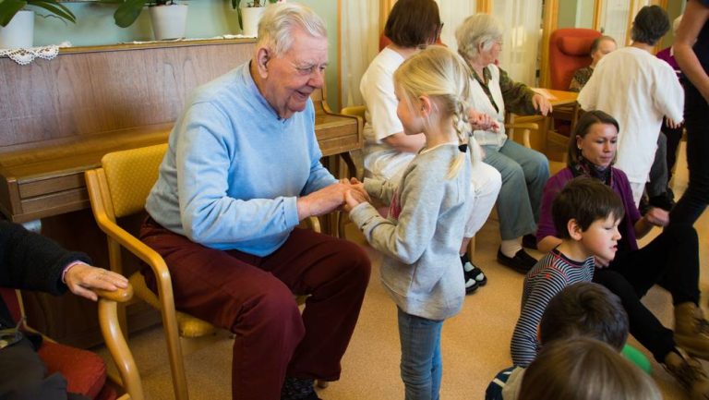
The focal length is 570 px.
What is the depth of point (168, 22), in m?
2.336
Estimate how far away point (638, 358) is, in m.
1.892
